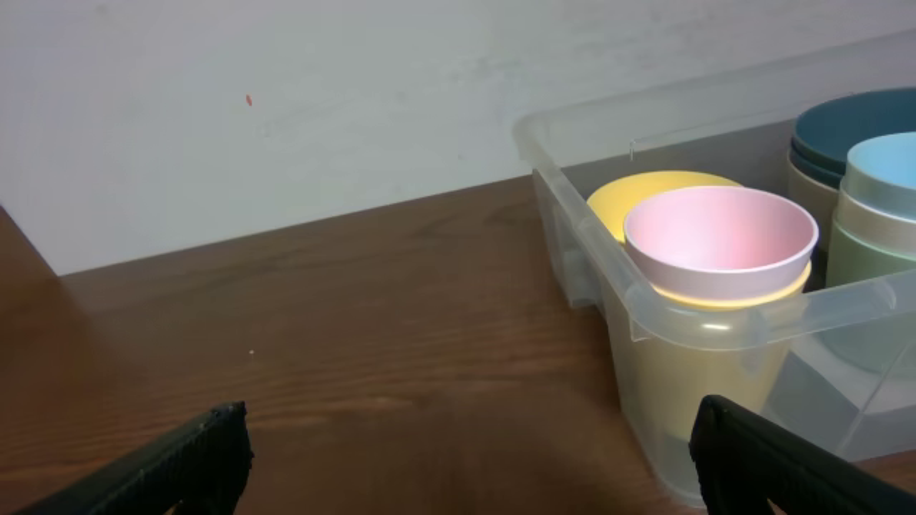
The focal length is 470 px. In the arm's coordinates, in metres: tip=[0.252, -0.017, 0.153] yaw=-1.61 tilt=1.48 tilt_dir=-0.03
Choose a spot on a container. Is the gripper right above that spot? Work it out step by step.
Container: pixel (707, 123)
Spot straight below the gripper: below the image
Error right in the image ≈ 0.196 m
Error up in the image ≈ 0.315 m
Image right, in the arm's axes = (cos(yaw), sin(yaw)) = (cos(-1.61), sin(-1.61)) = (-0.039, -0.999)
Image up, in the arm's axes = (-sin(yaw), cos(yaw)) = (0.999, -0.039)
Move = error right · image right + error up · image up = 0.196 · (-0.039, -0.999) + 0.315 · (0.999, -0.039) = (0.307, -0.208) m
New position = tip + move = (0.252, -0.017) + (0.307, -0.208) = (0.559, -0.225) m
Distance to move = √(0.307² + (-0.208)²) = 0.371 m
Lined up (within 0.02 m)? 0.371 ≥ 0.02, so no
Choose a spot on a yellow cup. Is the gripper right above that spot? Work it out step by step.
Yellow cup: pixel (621, 193)
Spot straight below the gripper: below the image
Error right in the image ≈ 0.120 m
Error up in the image ≈ 0.296 m
Image right, in the arm's axes = (cos(yaw), sin(yaw)) = (cos(-1.61), sin(-1.61)) = (-0.039, -0.999)
Image up, in the arm's axes = (-sin(yaw), cos(yaw)) = (0.999, -0.039)
Move = error right · image right + error up · image up = 0.120 · (-0.039, -0.999) + 0.296 · (0.999, -0.039) = (0.291, -0.131) m
New position = tip + move = (0.252, -0.017) + (0.291, -0.131) = (0.543, -0.148) m
Distance to move = √(0.291² + (-0.131)²) = 0.319 m
Lined up (within 0.02 m)? 0.319 ≥ 0.02, so no
